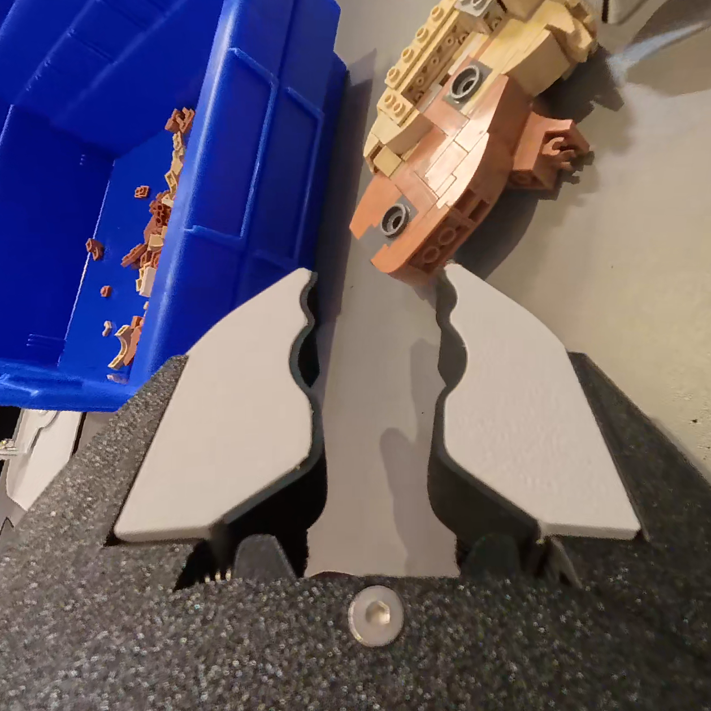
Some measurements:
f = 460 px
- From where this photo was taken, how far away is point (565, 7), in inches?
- 4.7 in
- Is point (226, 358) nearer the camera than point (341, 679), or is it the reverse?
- Point (341, 679)
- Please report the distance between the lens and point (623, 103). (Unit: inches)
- 5.4 in
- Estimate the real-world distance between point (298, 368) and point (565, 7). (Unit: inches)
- 5.1 in
